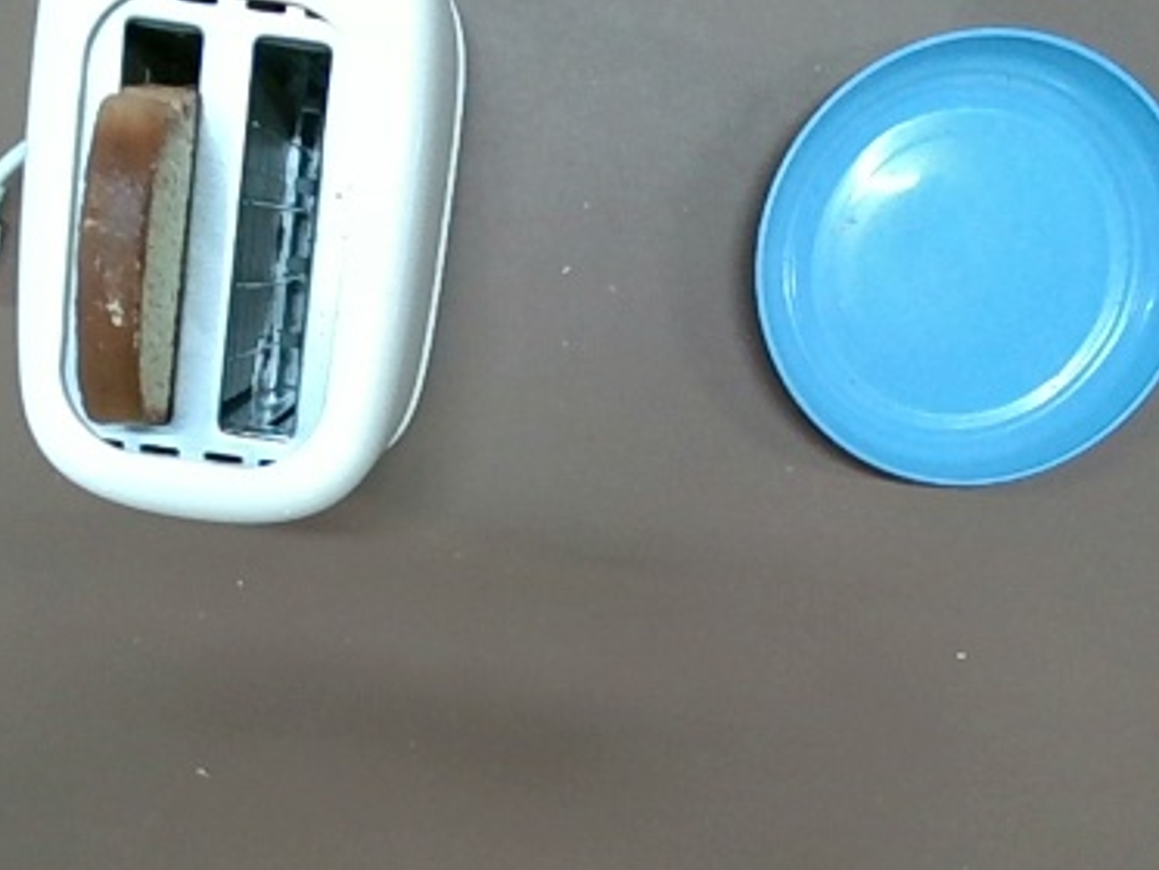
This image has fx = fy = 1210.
If one sentence says the toaster is not left of centre and another says the toaster is not right of centre, which sentence is wrong, the first or the second? the first
If the blue plate seen at (977, 265) is the target, which direction of camera turn would worsen the aim, left or right? left
If the photo were rotated 360 degrees, which side would the toaster end up on, right or left? left
Would turning the camera right swing it toward or away from the blue plate seen at (977, 265)? toward
